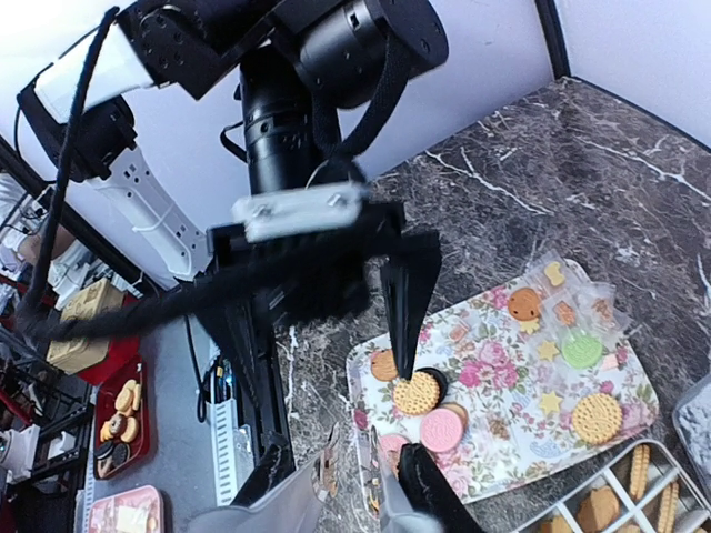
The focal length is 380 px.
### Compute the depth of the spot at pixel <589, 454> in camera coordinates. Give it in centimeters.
Around 25.5cm.

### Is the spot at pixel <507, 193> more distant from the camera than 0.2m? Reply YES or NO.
YES.

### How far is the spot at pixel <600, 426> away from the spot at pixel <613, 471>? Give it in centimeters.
Around 5.3cm.

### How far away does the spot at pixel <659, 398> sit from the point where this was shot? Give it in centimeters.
Around 25.6cm.

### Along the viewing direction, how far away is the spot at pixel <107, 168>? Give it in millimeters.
Around 341mm.

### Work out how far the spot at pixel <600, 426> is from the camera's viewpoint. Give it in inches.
Around 10.4in.

